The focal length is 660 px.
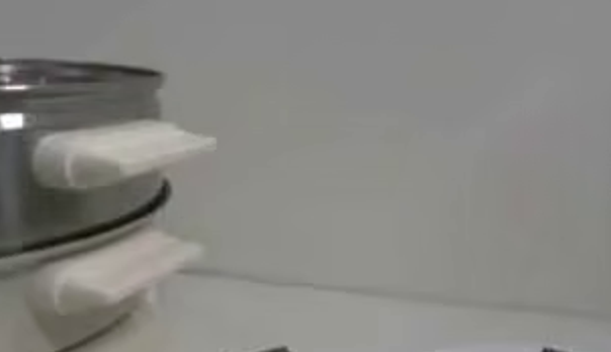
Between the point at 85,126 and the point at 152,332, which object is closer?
the point at 85,126

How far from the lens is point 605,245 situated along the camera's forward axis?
548 millimetres

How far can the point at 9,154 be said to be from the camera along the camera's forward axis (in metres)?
0.287

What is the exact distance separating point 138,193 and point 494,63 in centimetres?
33.6

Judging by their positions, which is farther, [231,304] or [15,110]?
[231,304]

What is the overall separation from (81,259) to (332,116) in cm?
34.4

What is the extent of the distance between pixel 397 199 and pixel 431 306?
0.109 m

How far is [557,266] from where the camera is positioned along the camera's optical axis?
565 millimetres

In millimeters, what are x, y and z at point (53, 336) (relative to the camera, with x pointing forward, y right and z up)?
(314, -114, -74)

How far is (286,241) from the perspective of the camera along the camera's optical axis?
0.655m

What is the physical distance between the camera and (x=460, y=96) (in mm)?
572

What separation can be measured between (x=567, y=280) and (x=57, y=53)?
1.806 ft

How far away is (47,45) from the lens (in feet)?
2.351

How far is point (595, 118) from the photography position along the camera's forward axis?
53.3cm

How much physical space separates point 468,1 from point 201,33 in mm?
255

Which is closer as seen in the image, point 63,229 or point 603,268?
point 63,229

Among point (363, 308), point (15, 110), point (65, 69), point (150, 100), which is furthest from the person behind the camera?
point (363, 308)

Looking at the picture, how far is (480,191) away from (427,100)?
3.68 inches

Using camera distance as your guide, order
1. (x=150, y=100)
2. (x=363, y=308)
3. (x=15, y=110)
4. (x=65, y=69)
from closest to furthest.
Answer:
(x=15, y=110) → (x=150, y=100) → (x=65, y=69) → (x=363, y=308)

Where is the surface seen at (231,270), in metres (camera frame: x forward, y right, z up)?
(0.684, -0.073, -0.096)

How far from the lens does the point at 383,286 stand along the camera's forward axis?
0.631m

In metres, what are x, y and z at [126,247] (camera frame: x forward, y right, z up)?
(0.337, -0.087, -0.036)

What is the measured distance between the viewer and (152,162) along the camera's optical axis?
311mm
